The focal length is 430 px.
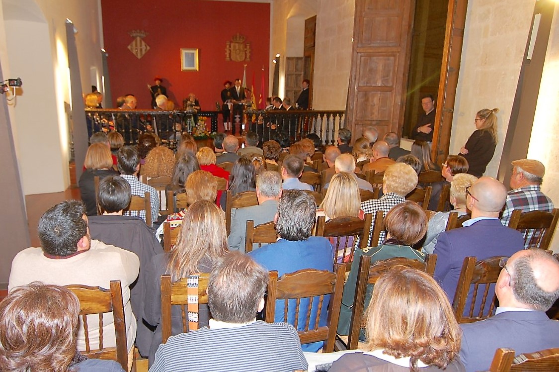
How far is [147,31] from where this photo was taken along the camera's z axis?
1324 centimetres

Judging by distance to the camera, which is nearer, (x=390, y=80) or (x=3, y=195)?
(x=3, y=195)

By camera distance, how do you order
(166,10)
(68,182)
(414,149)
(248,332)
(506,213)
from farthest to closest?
(166,10) → (68,182) → (414,149) → (506,213) → (248,332)

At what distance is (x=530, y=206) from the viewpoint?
3.51 m

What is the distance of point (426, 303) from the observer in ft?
4.30

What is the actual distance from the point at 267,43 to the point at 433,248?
12.1 m

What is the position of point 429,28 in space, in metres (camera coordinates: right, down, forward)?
(2.82, -2.97, 8.12)

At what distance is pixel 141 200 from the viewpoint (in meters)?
3.24

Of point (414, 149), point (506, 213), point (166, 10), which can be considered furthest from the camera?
point (166, 10)

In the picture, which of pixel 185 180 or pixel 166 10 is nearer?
pixel 185 180

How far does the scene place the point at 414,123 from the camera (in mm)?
8828

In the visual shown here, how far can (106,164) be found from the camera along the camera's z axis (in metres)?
4.03

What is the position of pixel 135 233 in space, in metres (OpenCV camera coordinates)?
(-0.87, 0.29, 2.62)

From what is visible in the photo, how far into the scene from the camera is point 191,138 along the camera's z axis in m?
5.36

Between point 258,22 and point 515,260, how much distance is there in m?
13.4

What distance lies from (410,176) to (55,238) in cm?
246

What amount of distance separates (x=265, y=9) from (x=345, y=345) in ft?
42.9

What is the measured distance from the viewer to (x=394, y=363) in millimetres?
1308

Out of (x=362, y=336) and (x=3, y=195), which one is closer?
(x=362, y=336)

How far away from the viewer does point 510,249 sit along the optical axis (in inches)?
99.2

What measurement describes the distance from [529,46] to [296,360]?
4.92 m

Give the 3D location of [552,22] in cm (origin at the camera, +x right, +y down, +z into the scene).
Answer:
(285, -171, 451)

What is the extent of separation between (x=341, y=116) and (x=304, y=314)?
276 inches
